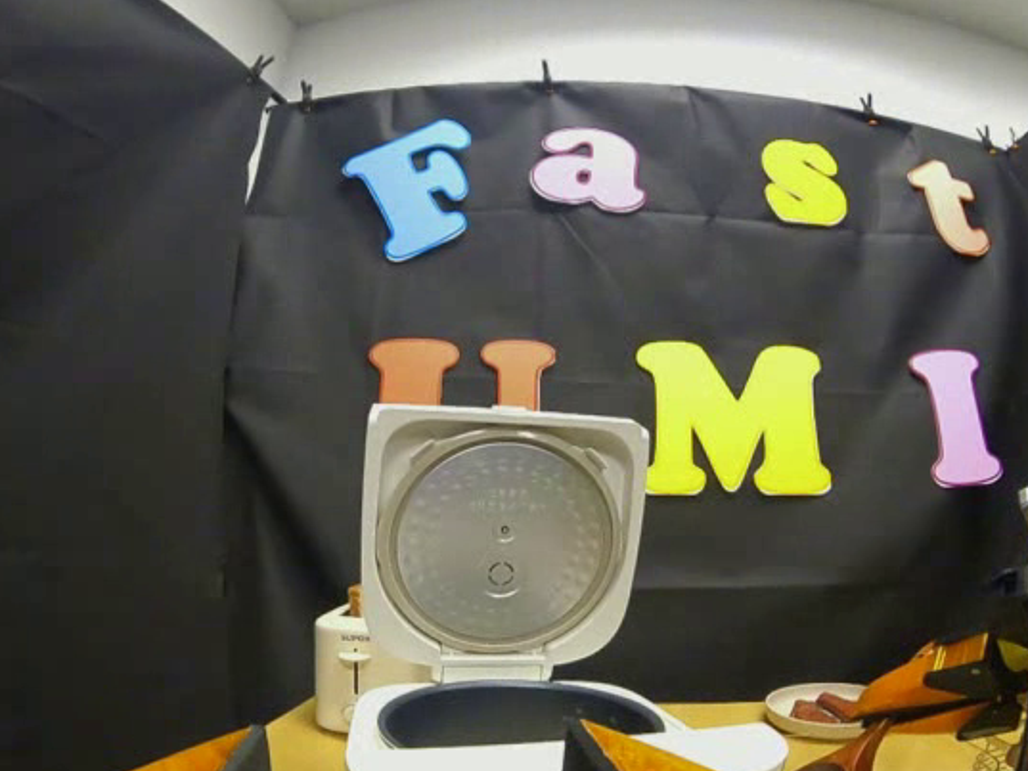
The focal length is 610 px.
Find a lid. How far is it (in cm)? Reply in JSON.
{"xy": [504, 484], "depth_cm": 47.2}
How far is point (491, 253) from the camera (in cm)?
101.7
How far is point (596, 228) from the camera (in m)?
0.985
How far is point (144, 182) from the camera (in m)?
0.819
